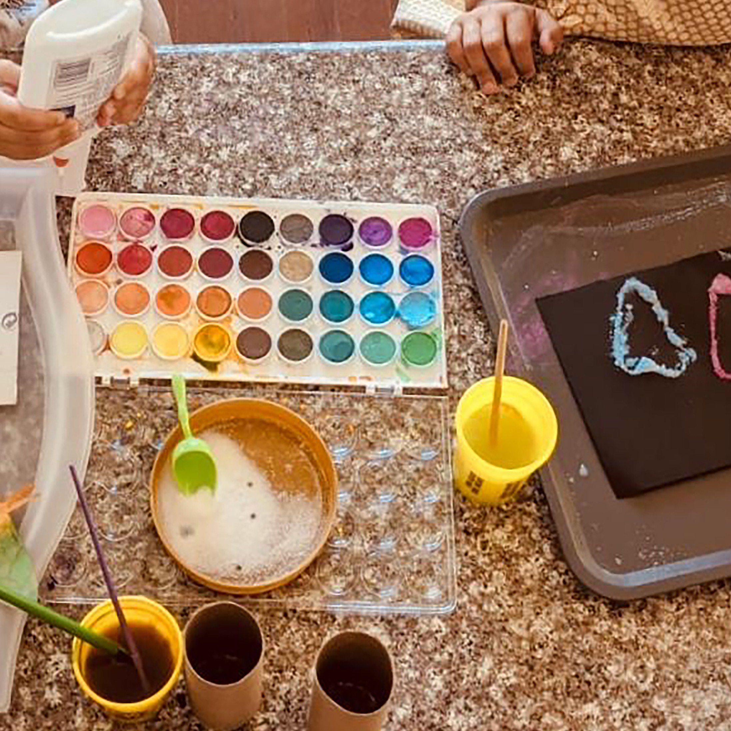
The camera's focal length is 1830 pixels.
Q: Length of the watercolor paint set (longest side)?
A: 244 millimetres
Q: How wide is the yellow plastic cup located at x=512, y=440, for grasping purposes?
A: 61 millimetres
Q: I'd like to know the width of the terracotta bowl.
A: 119 millimetres
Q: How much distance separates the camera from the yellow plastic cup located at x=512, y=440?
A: 1125 millimetres
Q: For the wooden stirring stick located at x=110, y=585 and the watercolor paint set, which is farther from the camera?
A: the watercolor paint set
